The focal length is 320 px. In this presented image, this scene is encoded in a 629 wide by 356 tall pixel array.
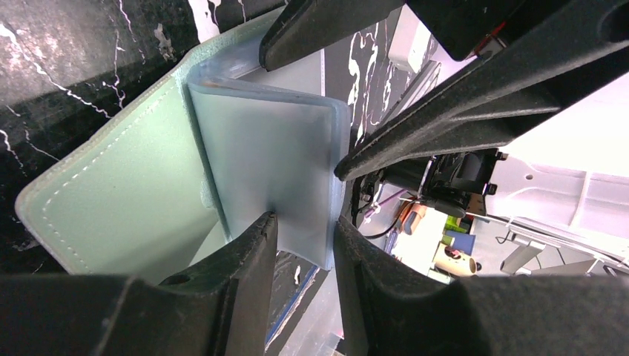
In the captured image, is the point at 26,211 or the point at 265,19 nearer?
the point at 26,211

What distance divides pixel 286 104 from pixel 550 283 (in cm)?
9.0

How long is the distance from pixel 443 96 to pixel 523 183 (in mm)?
340

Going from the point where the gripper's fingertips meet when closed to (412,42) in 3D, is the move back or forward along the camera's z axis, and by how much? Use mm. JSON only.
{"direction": "forward", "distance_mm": 175}

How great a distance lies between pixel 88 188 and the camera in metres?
0.10

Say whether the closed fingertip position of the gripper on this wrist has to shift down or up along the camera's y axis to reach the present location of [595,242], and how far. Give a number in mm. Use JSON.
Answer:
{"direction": "down", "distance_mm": 108}

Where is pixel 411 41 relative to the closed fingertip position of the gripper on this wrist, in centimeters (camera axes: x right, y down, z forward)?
(10.7, -15.9, 17.5)

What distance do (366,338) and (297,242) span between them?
0.08m

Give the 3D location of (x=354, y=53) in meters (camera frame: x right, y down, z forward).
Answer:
(0.036, -0.102, 0.255)

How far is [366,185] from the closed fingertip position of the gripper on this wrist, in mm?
275

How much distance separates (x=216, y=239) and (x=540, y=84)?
156 mm

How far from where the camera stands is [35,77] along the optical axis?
8.0 centimetres

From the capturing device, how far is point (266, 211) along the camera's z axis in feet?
0.46

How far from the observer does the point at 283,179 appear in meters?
0.13

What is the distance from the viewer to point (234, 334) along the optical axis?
0.223 feet

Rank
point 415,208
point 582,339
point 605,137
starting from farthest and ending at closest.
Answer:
point 415,208 → point 605,137 → point 582,339

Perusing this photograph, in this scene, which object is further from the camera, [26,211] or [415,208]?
[415,208]

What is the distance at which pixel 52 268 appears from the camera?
0.10m

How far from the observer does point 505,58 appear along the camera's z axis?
0.09 metres

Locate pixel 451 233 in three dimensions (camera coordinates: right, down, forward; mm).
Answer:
(1358, 496, 3042)

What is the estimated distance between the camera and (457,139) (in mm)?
125

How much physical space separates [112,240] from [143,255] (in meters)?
0.02

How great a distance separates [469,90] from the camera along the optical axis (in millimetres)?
89

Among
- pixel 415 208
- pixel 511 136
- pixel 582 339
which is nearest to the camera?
pixel 582 339

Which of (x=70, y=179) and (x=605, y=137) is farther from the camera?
(x=605, y=137)

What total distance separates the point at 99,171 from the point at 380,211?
553 mm

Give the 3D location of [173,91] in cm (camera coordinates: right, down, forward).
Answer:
(-5.0, -3.3, 11.7)
